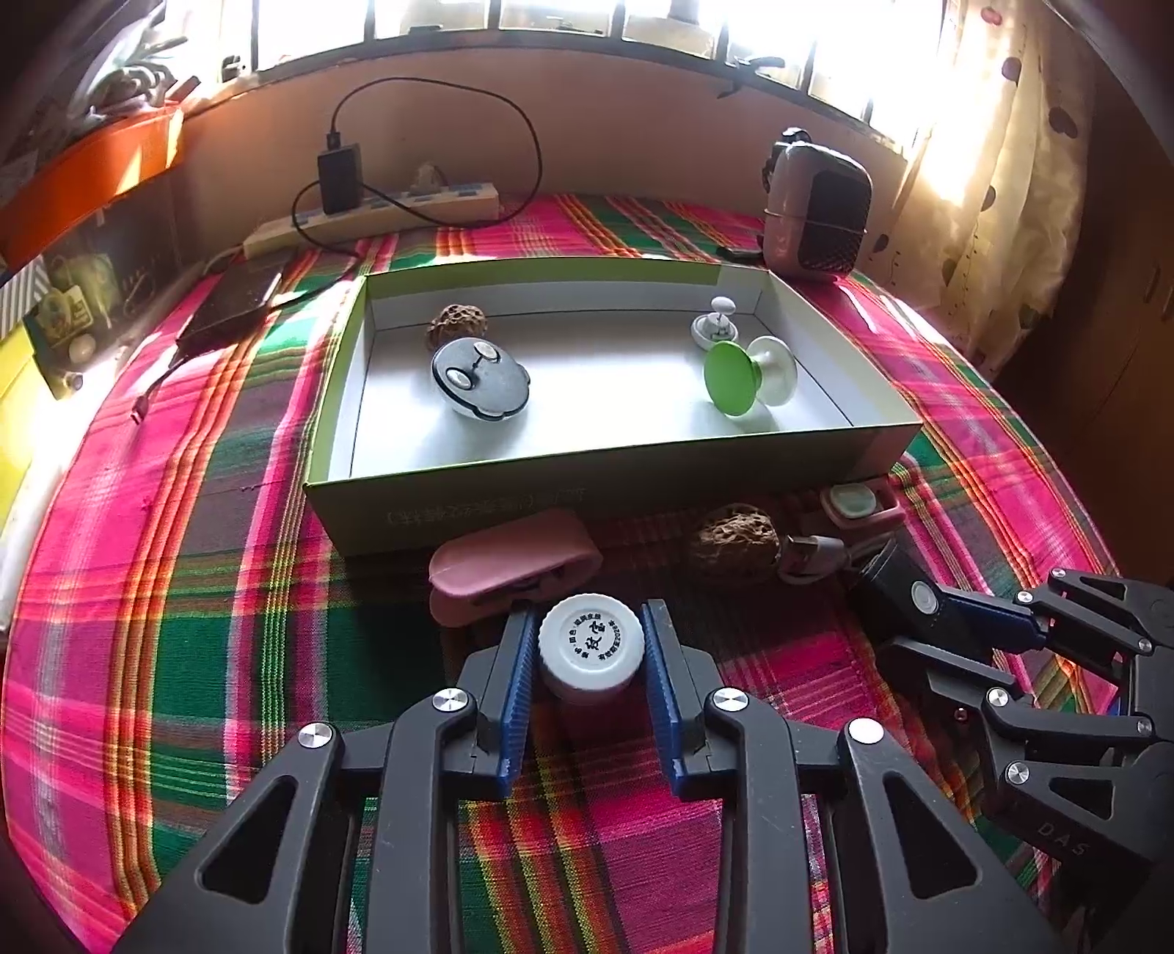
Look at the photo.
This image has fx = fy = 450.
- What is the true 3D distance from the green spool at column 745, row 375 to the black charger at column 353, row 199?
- Approx. 39.8 cm.
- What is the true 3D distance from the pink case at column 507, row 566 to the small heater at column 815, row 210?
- Approx. 37.3 cm.
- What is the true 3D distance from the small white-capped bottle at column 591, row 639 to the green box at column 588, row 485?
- Approx. 4.7 cm.
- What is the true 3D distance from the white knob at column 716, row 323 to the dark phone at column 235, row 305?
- Approx. 30.7 cm.
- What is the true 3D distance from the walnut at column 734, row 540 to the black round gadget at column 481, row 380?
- Approx. 11.0 cm.
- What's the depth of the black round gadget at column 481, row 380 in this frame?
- Approx. 16.7 cm.
